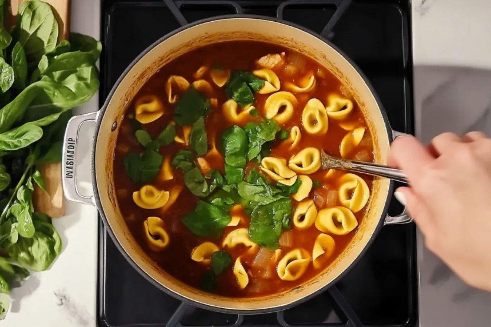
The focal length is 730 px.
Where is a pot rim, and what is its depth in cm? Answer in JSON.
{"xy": [142, 271], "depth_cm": 66.2}
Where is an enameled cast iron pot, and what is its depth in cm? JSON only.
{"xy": [177, 49], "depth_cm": 73.1}
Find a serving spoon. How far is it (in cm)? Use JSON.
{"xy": [361, 167], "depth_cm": 68.8}
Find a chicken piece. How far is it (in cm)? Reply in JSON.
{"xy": [271, 61], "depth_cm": 74.9}
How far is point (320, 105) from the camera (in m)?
0.747
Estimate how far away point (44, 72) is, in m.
0.702
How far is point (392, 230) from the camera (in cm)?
73.2
